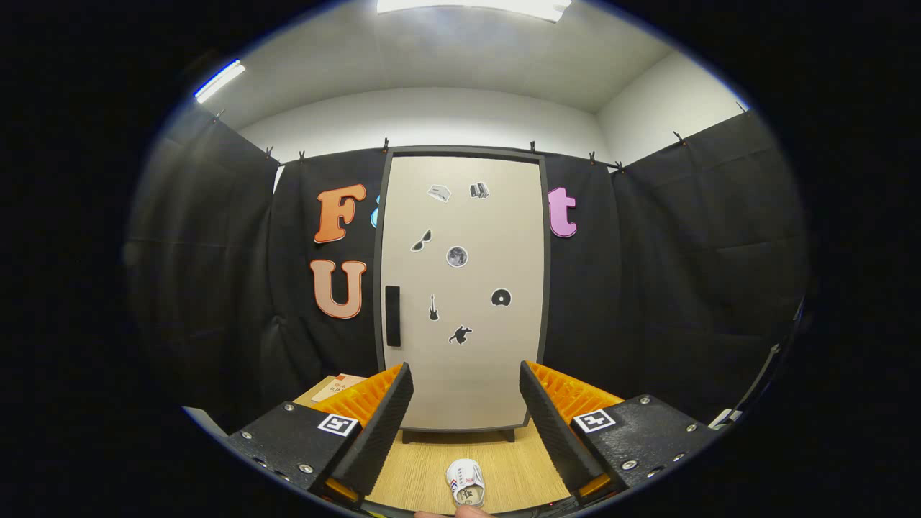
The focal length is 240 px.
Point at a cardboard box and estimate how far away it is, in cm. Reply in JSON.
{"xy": [332, 388], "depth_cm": 63.6}
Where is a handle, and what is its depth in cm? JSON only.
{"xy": [392, 316], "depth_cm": 44.6}
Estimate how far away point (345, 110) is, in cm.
115.4
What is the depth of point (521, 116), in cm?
131.9
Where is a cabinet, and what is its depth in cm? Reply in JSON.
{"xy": [464, 288], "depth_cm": 47.1}
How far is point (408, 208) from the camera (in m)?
0.473
